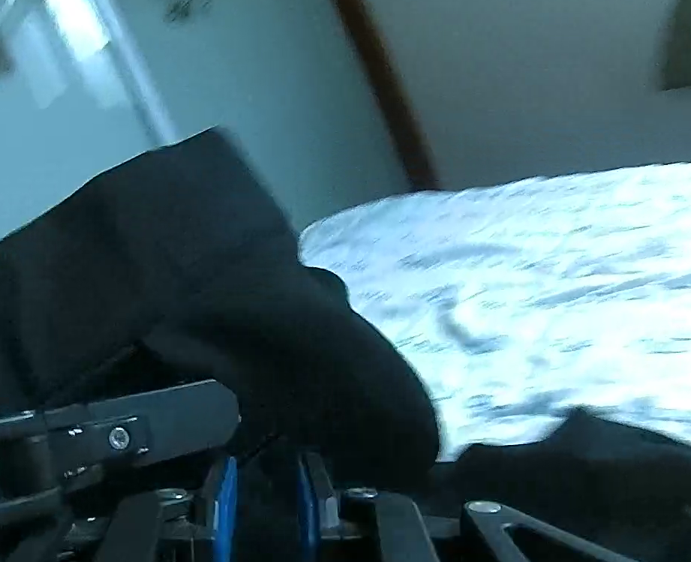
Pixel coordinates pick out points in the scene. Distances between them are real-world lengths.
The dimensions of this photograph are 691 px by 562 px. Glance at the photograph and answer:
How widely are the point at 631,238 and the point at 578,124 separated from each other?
3.481 feet

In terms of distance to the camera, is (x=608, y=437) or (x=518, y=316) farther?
(x=518, y=316)

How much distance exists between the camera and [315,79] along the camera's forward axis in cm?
154.5

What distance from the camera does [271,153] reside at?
1393 mm

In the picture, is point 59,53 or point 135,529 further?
point 59,53

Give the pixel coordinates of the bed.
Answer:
[611,284]

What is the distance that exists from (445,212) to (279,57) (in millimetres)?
922

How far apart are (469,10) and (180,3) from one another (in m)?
0.779

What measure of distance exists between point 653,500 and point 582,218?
40.2cm

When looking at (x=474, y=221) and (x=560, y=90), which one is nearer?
(x=474, y=221)

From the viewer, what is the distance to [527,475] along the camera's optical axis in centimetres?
22.1

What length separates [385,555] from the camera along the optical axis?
70 millimetres

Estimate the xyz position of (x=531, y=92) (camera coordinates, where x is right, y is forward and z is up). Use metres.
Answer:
(0.524, 1.432, 0.532)

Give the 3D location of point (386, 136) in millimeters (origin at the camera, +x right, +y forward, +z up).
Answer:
(141, 1793, 479)

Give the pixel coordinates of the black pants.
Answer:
[139, 299]

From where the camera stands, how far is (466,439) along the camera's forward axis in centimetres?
31.8

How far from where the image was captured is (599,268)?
17.44 inches

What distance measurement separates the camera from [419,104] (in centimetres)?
168.1

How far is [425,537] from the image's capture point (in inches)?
3.03
